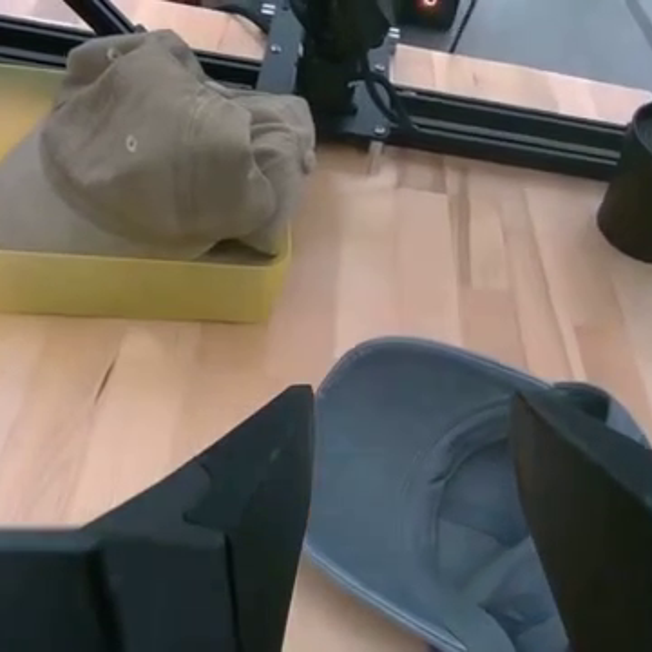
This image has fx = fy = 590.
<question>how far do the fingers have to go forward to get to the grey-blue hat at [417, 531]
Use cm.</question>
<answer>About 18 cm.</answer>
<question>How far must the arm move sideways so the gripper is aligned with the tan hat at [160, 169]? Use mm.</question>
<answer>From here, 118 mm left.</answer>
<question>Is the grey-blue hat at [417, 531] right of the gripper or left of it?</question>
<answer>That's right.</answer>
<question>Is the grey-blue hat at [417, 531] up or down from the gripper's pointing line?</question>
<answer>Move the gripper down.</answer>
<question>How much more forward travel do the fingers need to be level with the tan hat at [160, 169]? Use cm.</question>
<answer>Estimated 24 cm.</answer>
